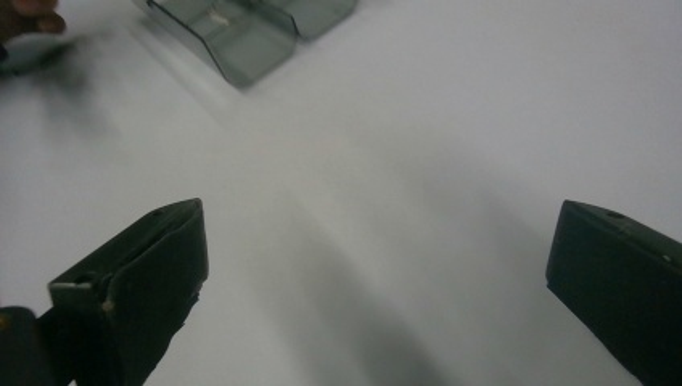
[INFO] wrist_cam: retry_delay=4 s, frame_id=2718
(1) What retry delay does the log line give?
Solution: The log line gives a retry delay of 4 s.
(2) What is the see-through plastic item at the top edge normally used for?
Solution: Holding or sorting small items
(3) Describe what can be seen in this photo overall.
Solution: Two dark gripper fingers reach in from the lower left and lower right over a plain white surface. Part of a see-through grey plastic container shows at the top, and a blurry hand or fingers can be seen in the upper left corner. Soft shadows fall across the surface.
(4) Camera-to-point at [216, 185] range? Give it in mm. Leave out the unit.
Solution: 204
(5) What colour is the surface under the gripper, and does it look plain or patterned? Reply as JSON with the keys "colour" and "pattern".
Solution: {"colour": "white", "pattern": "plain"}
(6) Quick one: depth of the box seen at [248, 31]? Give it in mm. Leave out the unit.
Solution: 279
